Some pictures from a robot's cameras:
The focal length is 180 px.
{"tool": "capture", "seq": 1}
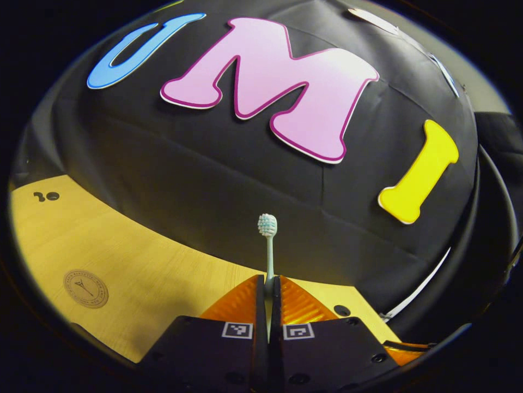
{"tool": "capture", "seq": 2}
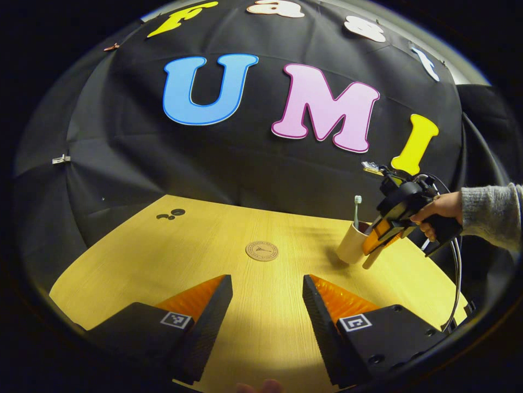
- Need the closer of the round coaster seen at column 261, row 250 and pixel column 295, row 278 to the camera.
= pixel column 295, row 278
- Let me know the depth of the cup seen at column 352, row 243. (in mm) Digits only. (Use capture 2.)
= 358
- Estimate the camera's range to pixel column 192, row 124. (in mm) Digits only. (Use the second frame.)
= 497
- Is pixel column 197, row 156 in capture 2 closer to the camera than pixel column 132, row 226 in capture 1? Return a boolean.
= False
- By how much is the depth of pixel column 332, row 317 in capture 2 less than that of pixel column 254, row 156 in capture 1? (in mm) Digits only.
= 213
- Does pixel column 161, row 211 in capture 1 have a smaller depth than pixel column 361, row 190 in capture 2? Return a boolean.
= True
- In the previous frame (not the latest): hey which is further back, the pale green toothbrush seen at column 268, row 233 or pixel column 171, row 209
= pixel column 171, row 209
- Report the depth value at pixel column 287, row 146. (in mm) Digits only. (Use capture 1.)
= 284
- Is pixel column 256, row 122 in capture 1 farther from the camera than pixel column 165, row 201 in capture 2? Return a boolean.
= False
